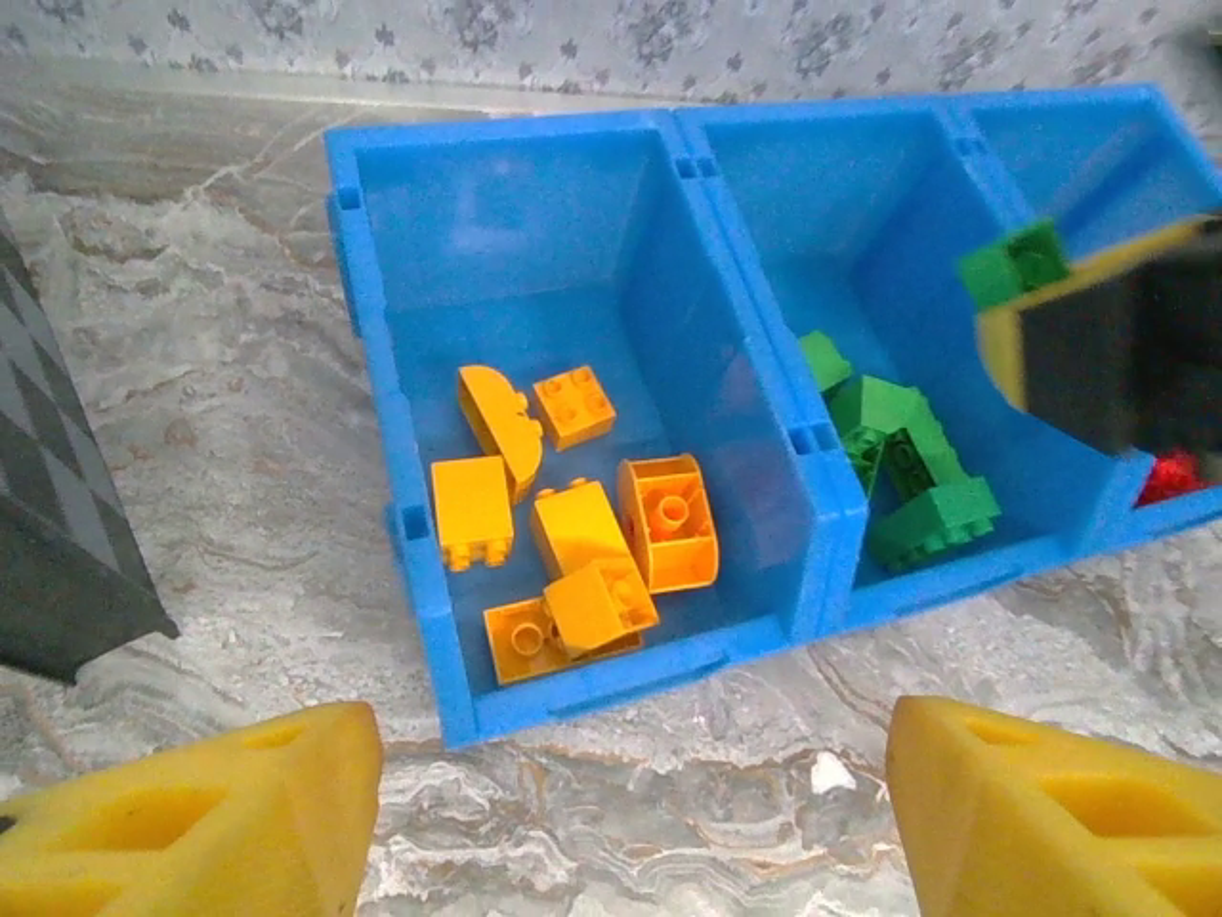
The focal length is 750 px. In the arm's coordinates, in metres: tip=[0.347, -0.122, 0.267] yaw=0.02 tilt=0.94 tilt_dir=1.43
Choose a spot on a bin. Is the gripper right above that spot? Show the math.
Bin: at (611, 673)
Going straight down, the gripper lands at: (507, 812)
Gap right in the image ≈ 0.034 m
Gap up in the image ≈ 0.047 m
Image right, in the arm's axes = (cos(yaw), sin(yaw)) = (cos(0.02), sin(0.02)) = (1.000, 0.020)
Image up, in the arm's axes = (-sin(yaw), cos(yaw)) = (-0.020, 1.000)
Move = gap right × image right + gap up × image up = 0.034 × (1.000, 0.020) + 0.047 × (-0.020, 1.000) = (0.033, 0.048) m
Goal = tip + move = (0.347, -0.122) + (0.033, 0.048) = (0.380, -0.074) m
Distance to move = √(0.033² + 0.048²) = 0.058 m
Lined up (within 0.02 m)? 0.058 ≥ 0.02, so no
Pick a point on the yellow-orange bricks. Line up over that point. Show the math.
Yellow-orange bricks: at (573, 543)
Going straight down, the gripper lands at: (507, 812)
Gap right in the image ≈ 0.019 m
Gap up in the image ≈ 0.106 m
Image right, in the arm's axes = (cos(yaw), sin(yaw)) = (cos(0.02), sin(0.02)) = (1.000, 0.020)
Image up, in the arm's axes = (-sin(yaw), cos(yaw)) = (-0.020, 1.000)
Move = gap right × image right + gap up × image up = 0.019 × (1.000, 0.020) + 0.106 × (-0.020, 1.000) = (0.017, 0.106) m
Goal = tip + move = (0.347, -0.122) + (0.017, 0.106) = (0.364, -0.016) m
Distance to move = √(0.017² + 0.106²) = 0.107 m
Lined up before moving (within 0.02 m)? 0.107 ≥ 0.02, so no
